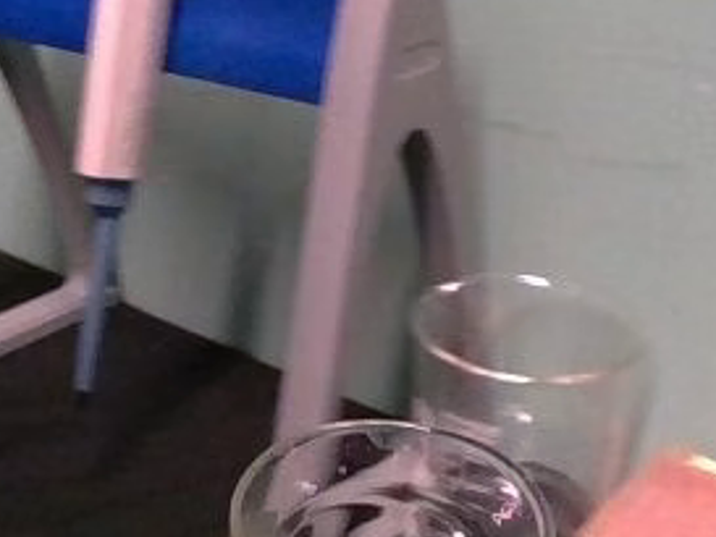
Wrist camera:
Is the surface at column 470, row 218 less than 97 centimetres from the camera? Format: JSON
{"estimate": true}
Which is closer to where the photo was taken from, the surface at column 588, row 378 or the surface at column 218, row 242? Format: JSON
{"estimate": "surface at column 588, row 378"}
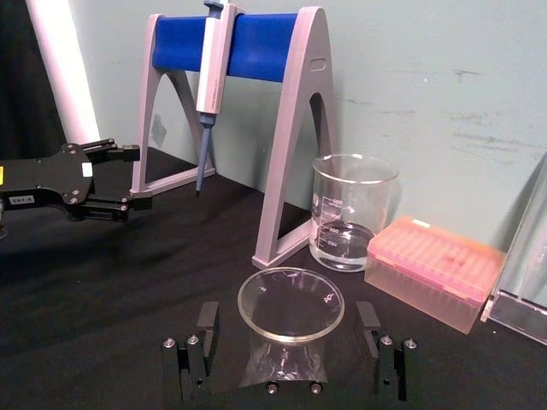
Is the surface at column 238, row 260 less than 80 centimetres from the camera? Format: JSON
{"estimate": true}
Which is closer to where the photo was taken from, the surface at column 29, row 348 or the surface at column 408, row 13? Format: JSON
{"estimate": "surface at column 29, row 348"}
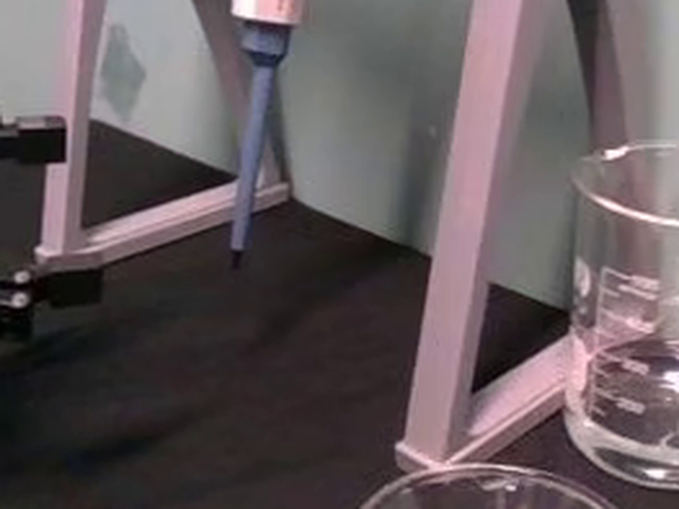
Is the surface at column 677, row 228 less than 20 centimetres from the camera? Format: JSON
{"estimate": false}
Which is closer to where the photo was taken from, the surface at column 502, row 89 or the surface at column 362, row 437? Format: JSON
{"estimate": "surface at column 502, row 89"}
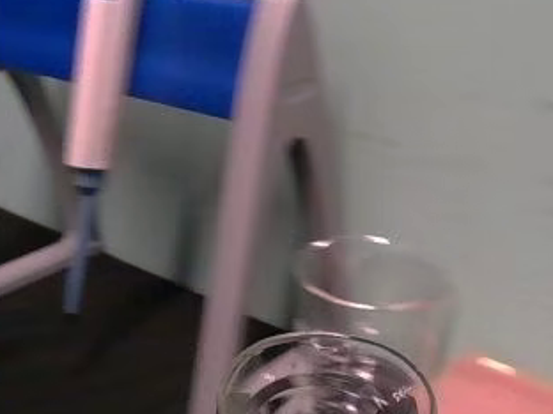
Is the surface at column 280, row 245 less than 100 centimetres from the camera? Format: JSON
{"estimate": true}
